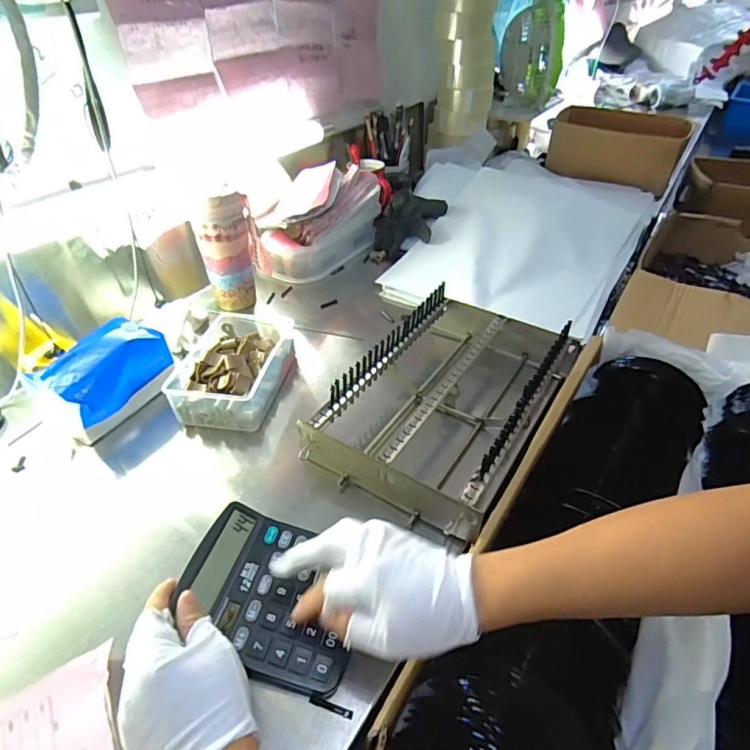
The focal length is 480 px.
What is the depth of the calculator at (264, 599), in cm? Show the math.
Edge pixels: (176, 587), (350, 658)
Real size: about 15.6 cm
Apparent size = sqrt((350 - 176)^2 + (658 - 587)^2) = 188 px
Distance from the camera = focal length * real size / apparent size = 480 * 15.6 / 188 = 39.8 cm
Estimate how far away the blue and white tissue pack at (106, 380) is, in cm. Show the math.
Edge pixels: (43, 414), (163, 334)
Real size: about 17.9 cm
Apparent size = sqrt((163 - 43)^2 + (414 - 334)^2) = 144 px
Distance from the camera = focal length * real size / apparent size = 480 * 17.9 / 144 = 59.7 cm
